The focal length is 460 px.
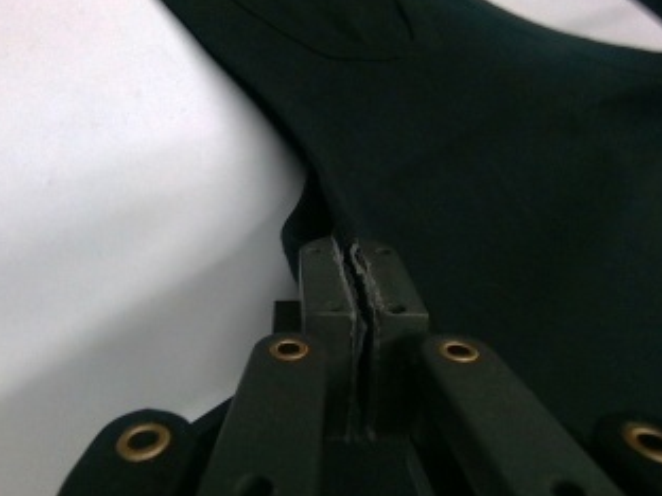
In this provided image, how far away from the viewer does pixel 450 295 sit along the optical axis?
18.5 cm

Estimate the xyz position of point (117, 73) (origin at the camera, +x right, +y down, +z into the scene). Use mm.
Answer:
(-89, -73, 187)

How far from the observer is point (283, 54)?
0.231 metres

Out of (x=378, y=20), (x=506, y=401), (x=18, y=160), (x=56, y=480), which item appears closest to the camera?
(x=506, y=401)

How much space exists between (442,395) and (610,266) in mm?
204

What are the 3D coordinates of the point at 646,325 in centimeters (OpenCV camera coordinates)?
(14.4, 3.6, 21.8)

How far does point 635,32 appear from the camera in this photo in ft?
1.490

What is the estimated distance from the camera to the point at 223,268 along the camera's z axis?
6.21 inches

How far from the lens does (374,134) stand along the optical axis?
0.724 feet

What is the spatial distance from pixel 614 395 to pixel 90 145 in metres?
0.226

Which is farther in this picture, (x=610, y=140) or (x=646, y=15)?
(x=646, y=15)

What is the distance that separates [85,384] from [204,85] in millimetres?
136

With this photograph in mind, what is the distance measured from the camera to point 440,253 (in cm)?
19.4

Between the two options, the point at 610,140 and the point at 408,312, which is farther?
the point at 610,140

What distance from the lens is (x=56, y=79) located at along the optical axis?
17.3cm

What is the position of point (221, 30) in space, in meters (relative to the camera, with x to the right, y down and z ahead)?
(-0.054, -0.108, 0.224)

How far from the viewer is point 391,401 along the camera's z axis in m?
0.082

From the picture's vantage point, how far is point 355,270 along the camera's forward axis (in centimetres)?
10.0

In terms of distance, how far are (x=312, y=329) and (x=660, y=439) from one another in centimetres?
5.0

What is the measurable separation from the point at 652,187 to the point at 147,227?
11.32 inches

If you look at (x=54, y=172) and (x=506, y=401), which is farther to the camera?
(x=54, y=172)

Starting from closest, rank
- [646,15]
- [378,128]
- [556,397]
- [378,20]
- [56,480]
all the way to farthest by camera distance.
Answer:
[56,480] → [556,397] → [378,128] → [378,20] → [646,15]

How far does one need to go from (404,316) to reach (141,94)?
0.158 m
